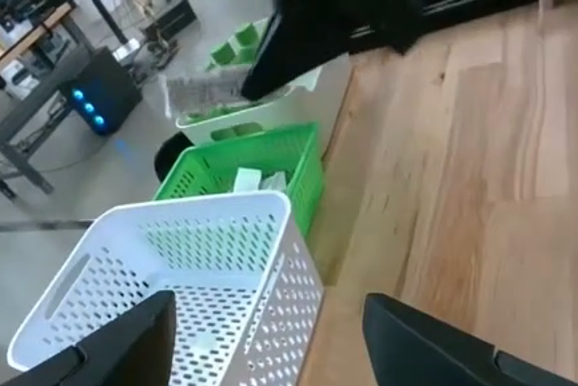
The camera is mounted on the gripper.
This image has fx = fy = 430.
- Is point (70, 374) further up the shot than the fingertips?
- No.
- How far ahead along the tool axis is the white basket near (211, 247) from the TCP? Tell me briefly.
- About 0.230m.
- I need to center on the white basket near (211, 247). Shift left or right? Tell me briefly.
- That's left.
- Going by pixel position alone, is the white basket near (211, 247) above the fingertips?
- Yes.
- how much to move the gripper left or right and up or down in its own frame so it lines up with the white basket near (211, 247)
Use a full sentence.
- It's 0.028m to the left and 0.067m down in the gripper's frame.
